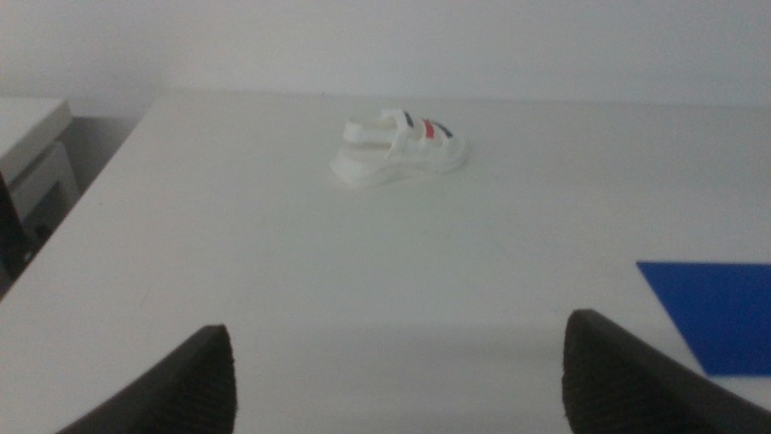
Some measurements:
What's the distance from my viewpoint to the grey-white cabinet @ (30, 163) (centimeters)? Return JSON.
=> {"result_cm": 53.6}
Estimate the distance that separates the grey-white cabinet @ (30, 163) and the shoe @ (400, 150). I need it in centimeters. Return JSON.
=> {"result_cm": 36.9}
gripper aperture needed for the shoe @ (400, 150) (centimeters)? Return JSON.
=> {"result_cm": 5.8}
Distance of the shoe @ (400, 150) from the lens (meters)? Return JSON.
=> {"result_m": 0.462}
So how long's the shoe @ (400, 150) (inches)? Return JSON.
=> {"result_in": 4.1}
